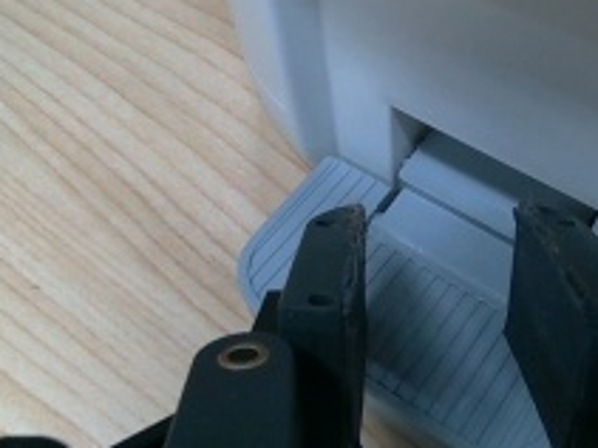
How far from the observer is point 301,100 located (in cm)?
12.5

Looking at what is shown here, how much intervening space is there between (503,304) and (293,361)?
46 millimetres

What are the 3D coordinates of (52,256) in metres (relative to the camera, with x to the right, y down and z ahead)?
(-0.052, 0.007, 0.142)

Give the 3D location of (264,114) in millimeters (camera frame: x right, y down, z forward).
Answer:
(-8, -27, 158)

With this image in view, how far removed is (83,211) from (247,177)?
37 mm

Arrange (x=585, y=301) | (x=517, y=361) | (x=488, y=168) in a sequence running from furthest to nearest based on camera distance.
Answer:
1. (x=488, y=168)
2. (x=517, y=361)
3. (x=585, y=301)

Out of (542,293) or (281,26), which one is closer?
(542,293)

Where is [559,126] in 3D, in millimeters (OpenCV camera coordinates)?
(37, -14, 84)

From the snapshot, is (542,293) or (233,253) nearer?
(542,293)

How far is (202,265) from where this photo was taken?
0.445ft

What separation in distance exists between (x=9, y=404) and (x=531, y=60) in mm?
111

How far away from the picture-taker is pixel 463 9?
7.9 cm

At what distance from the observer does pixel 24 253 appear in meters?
0.143

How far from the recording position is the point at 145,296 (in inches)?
5.24

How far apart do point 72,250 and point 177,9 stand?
3.21 inches

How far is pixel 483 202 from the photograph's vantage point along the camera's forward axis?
115 millimetres

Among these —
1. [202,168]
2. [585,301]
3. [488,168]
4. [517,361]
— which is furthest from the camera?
[202,168]

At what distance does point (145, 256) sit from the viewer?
139mm

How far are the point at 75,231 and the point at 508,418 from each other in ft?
0.330

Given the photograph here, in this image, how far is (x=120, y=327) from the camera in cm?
13.0

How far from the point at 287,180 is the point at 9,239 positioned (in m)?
0.062

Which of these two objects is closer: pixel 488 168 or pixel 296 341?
pixel 296 341

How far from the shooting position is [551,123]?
84 millimetres
